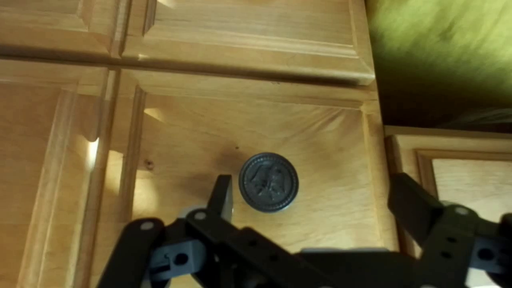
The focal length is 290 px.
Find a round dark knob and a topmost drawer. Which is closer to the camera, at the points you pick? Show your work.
Round dark knob: at (268, 183), depth ≈ 14.9 cm
Topmost drawer: at (180, 120), depth ≈ 17.1 cm
Compare the depths: 14.9 < 17.1
Closer to the camera: round dark knob
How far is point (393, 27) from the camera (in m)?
0.245
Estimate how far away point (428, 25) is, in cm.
23.3
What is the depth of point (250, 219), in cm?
16.1
